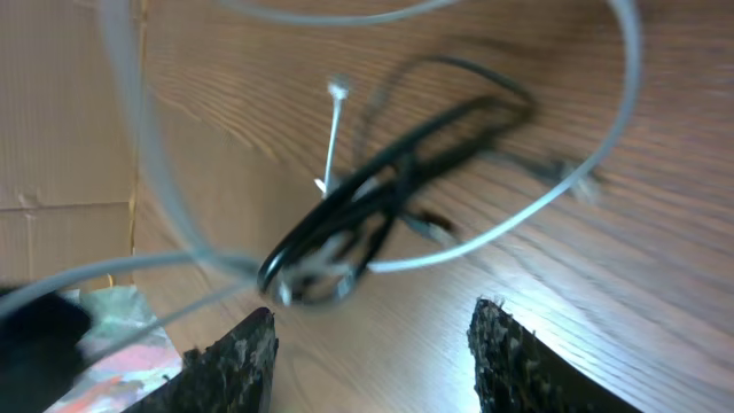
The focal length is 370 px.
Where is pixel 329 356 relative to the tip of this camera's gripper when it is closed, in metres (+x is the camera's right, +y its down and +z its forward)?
(-0.036, 0.126, 0.300)

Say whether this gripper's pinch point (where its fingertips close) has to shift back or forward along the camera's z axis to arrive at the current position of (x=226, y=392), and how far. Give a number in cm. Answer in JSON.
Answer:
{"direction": "back", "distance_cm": 2.8}

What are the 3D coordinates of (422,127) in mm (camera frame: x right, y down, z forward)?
(47, -61, 297)

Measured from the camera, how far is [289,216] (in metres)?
0.429

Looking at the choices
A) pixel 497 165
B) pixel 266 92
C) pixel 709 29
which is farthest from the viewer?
pixel 266 92

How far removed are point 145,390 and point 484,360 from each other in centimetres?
125.8

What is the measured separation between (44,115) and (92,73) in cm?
11.1

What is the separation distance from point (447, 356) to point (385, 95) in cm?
22.1

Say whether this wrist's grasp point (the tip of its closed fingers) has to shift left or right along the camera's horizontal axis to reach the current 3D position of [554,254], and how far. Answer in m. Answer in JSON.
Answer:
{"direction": "right", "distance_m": 0.121}

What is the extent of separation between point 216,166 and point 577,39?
476 mm

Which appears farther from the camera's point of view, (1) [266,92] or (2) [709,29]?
(1) [266,92]

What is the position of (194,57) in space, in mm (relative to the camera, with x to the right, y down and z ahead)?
(-262, -228, 574)

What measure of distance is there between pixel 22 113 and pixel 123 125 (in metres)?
0.154

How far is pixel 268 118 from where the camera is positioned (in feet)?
1.462

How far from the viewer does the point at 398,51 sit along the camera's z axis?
1.011 ft

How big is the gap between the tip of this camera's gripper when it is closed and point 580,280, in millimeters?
186

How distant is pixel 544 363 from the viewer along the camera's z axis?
0.063 metres

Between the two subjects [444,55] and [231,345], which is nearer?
[231,345]

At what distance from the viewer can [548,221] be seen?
23.6 cm

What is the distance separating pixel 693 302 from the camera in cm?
19.0

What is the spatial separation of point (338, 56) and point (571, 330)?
0.297 meters

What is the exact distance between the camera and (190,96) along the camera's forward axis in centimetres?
59.2

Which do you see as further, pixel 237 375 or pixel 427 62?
pixel 427 62

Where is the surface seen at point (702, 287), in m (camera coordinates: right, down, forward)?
(0.172, 0.042, 0.188)

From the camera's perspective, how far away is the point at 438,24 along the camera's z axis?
28.1 centimetres

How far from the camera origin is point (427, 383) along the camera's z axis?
1.018 feet

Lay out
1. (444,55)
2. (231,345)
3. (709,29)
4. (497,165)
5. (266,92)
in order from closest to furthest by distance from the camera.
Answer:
(231,345) → (709,29) → (497,165) → (444,55) → (266,92)
